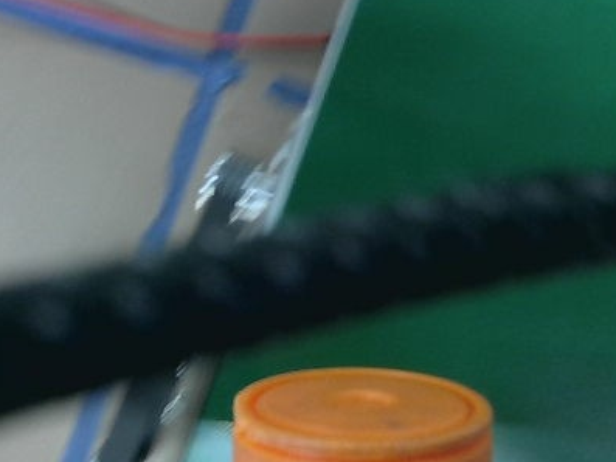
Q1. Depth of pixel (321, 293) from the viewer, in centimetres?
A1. 19.5 cm

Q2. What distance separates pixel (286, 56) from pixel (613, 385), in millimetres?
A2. 165 mm

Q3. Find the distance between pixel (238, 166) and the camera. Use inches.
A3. 9.4 in

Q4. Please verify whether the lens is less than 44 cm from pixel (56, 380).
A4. yes

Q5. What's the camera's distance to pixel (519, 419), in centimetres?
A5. 20.0 cm

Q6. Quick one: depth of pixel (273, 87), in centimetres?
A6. 28.0 cm

